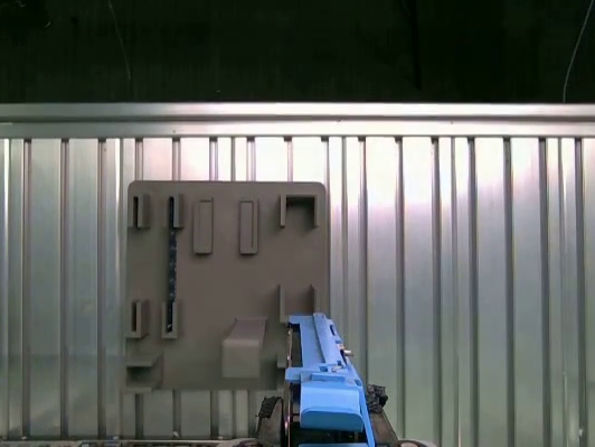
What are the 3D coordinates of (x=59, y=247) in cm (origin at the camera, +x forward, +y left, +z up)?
(46.2, 25.1, -2.5)

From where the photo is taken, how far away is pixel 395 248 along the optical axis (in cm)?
47.4

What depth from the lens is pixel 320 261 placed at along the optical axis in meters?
0.46

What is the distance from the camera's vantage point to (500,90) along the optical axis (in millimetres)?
1294

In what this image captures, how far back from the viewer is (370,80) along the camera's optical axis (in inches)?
50.33

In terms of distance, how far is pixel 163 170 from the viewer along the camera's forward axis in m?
0.47

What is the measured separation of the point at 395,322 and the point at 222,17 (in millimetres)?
1112

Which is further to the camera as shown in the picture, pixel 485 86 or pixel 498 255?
pixel 485 86

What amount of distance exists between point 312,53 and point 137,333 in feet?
3.45

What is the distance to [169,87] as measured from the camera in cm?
126.2

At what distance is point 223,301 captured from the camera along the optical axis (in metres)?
0.46

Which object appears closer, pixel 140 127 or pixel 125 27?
pixel 140 127

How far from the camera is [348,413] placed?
0.12m

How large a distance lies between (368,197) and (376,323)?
0.13m

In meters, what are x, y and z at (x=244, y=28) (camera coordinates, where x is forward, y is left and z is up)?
(1.275, 0.153, 0.559)

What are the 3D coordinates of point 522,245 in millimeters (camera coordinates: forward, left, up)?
(478, -244, -24)

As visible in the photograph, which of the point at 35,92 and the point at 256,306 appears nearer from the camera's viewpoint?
the point at 256,306

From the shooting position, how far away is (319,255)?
462 mm

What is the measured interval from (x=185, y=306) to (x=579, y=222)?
0.43 meters

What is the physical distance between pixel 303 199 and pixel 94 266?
0.758ft

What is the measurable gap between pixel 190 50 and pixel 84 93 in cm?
32.6
